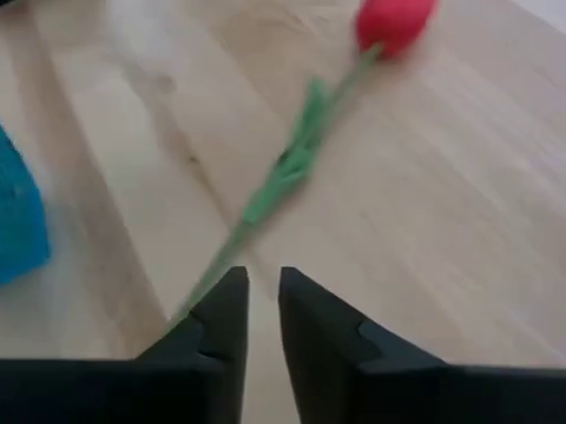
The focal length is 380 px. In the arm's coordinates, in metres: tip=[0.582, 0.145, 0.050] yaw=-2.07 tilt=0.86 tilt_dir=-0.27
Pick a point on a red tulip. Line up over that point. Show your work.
Red tulip: at (393, 24)
Spot straight below the gripper: (284, 313)
Gap right in the image ~ 0.062 m
Gap up in the image ~ 0.132 m
Image right, in the arm's axes = (cos(yaw), sin(yaw)) = (cos(-2.07), sin(-2.07)) = (-0.479, -0.878)
Image up, in the arm's axes = (-sin(yaw), cos(yaw)) = (0.878, -0.479)
Move = gap right * image right + gap up * image up = 0.062 * (-0.479, -0.878) + 0.132 * (0.878, -0.479) = (0.086, -0.118) m
Target = tip + move = (0.582, 0.145) + (0.086, -0.118) = (0.668, 0.027) m
Distance to move = sqrt(0.086**2 + (-0.118)**2) = 0.146 m
Lined up already (within 0.02 m)? 0.146 >= 0.02, so no
